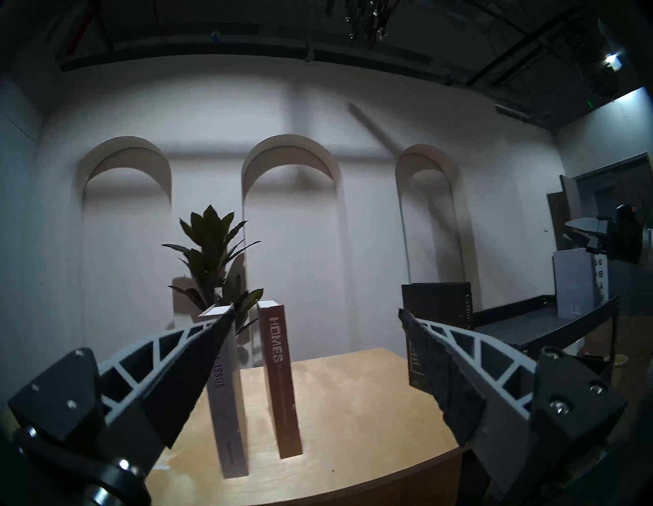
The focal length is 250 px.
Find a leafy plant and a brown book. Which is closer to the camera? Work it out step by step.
Leafy plant: pixel (207, 230), depth ≈ 139.5 cm
Brown book: pixel (275, 350), depth ≈ 40.5 cm
Comparison: 40.5 < 139.5
Answer: brown book
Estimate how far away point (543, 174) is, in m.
3.02
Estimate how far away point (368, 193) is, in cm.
203.4
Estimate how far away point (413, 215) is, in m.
2.35
